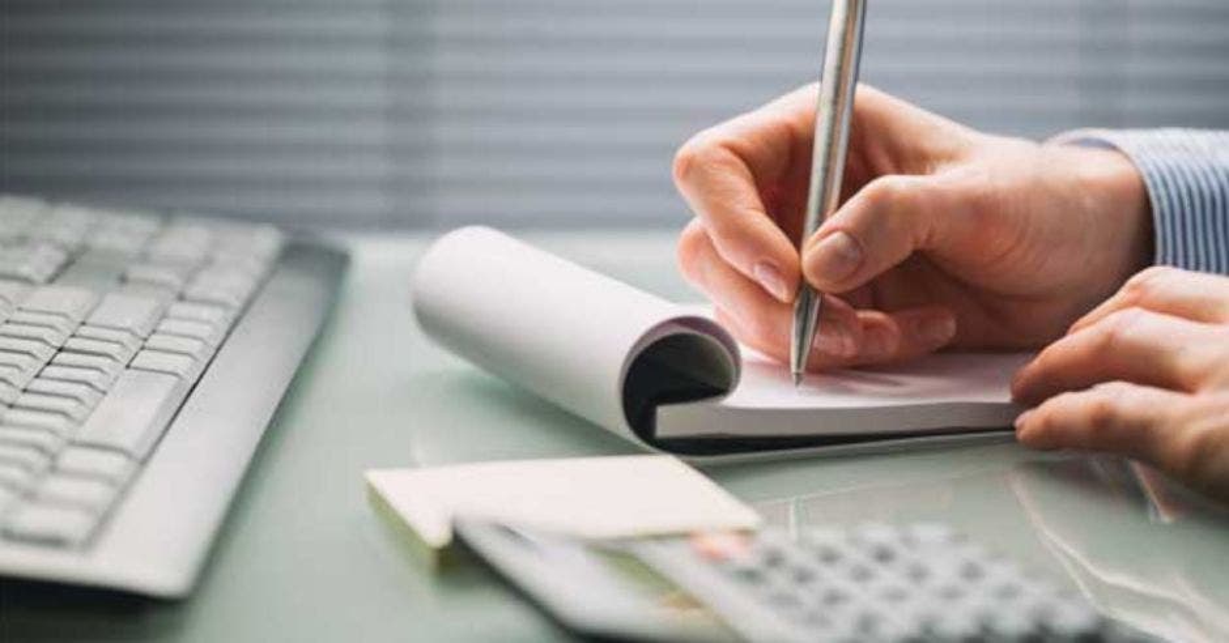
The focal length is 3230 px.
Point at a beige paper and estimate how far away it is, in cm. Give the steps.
Pixel: (561, 498)
Endpoints: (369, 486), (757, 518)
Size in pixels = √((757 - 369)² + (518 - 486)²) = 389 px
Actual size ≈ 8.6 cm
Depth = focal length · actual size / size in pixels = 3230 · 8.6 / 389 = 71.4 cm
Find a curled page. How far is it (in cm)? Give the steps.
Pixel: (568, 329)
Endpoints: (416, 275), (730, 390)
Size in pixels = √((730 - 416)² + (390 - 275)²) = 334 px
Actual size ≈ 8.4 cm
Depth = focal length · actual size / size in pixels = 3230 · 8.4 / 334 = 81.2 cm
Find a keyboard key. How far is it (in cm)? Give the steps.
Pixel: (134, 413)
Endpoints: (84, 445), (181, 379)
Size in pixels = √((181 - 84)² + (445 - 379)²) = 117 px
Actual size ≈ 2.7 cm
Depth = focal length · actual size / size in pixels = 3230 · 2.7 / 117 = 74.5 cm
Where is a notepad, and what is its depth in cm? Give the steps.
Pixel: (685, 363)
Endpoints: (413, 296), (999, 437)
Size in pixels = √((999 - 413)² + (437 - 296)²) = 603 px
Actual size ≈ 15.0 cm
Depth = focal length · actual size / size in pixels = 3230 · 15.0 / 603 = 80.3 cm
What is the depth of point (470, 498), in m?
0.714
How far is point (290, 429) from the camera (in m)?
0.807
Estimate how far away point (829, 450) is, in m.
0.792
